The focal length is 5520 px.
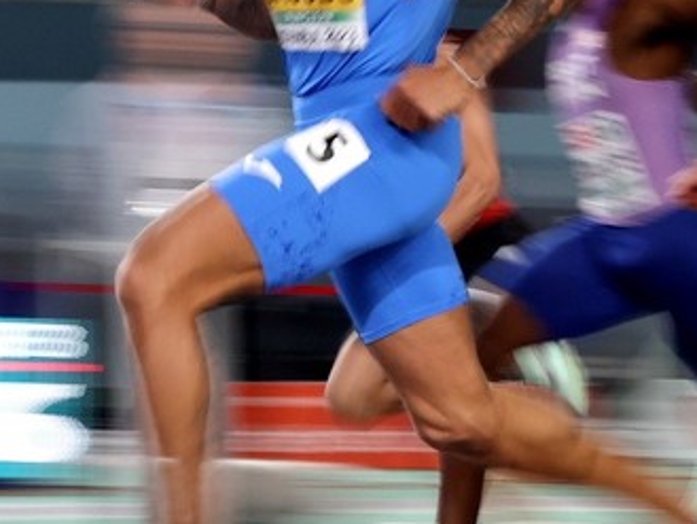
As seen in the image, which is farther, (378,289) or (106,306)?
(106,306)

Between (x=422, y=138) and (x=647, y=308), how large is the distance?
9.97 feet

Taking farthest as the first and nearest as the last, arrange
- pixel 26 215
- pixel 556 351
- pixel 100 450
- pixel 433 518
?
pixel 26 215, pixel 100 450, pixel 433 518, pixel 556 351

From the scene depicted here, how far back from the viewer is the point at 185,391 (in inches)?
410

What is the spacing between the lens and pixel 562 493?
19.6 meters

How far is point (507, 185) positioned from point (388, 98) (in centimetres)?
1945

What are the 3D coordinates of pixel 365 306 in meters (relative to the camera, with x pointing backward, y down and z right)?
(-10.90, 0.09, 0.03)

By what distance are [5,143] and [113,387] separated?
910cm

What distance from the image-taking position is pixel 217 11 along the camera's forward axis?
463 inches

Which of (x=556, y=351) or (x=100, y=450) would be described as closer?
(x=556, y=351)

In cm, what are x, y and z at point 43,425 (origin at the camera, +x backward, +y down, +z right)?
(-2146, 63, -118)

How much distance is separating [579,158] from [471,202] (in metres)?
0.36

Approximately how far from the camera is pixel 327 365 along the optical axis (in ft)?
75.5

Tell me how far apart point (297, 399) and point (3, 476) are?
4.55 feet

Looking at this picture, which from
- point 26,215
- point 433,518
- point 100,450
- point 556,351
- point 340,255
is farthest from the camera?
point 26,215

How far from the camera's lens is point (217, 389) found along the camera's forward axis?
16417mm

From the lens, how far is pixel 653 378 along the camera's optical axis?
951 inches

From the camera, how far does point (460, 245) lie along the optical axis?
18.4 m

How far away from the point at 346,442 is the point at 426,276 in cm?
1099

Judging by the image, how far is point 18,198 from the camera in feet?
99.1

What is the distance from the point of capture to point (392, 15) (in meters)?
10.7

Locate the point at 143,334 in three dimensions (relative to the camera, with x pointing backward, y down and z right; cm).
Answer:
(-1034, 13, -38)

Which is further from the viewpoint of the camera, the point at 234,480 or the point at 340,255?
the point at 234,480
